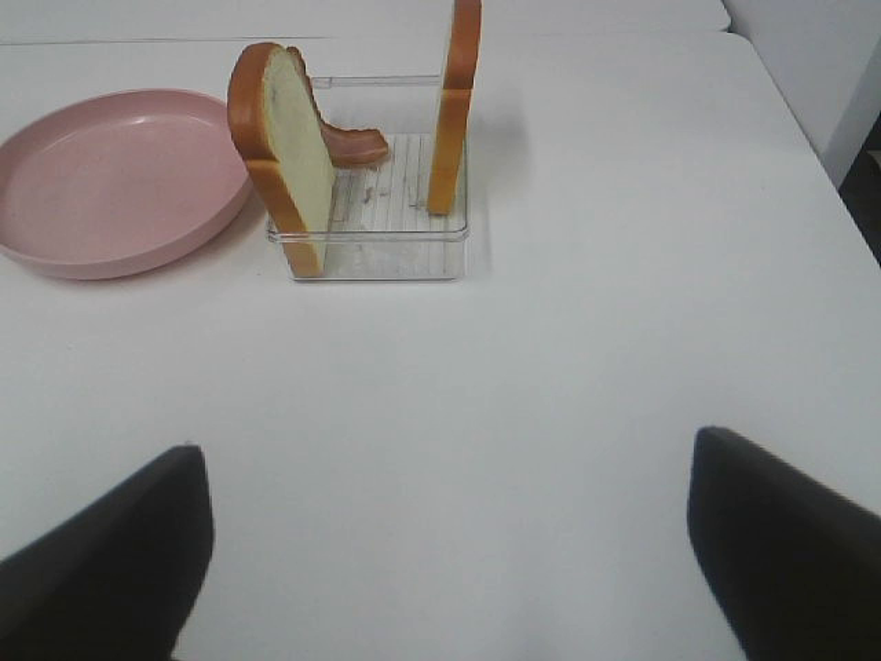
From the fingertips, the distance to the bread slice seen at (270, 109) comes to 32.9cm.
